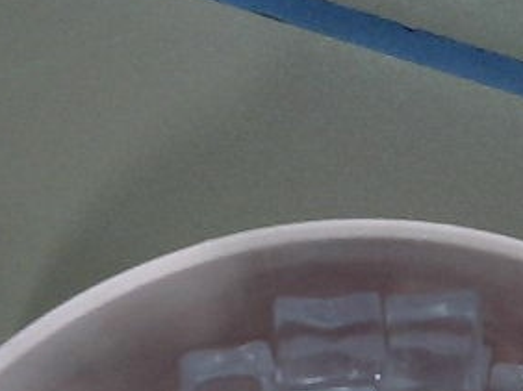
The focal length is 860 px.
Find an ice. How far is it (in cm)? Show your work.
Location: (331, 343)
Edge pixels: (275, 343), (384, 337)
Span in pixels = sqrt((384 - 275)^2 + (343 - 337)^2) = 109 px
True span: about 2.5 cm
Depth = focal length * true span / span in pixels = 860 * 2.5 / 109 = 19.7 cm
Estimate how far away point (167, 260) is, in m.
0.150
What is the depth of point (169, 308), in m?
0.169
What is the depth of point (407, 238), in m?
0.151
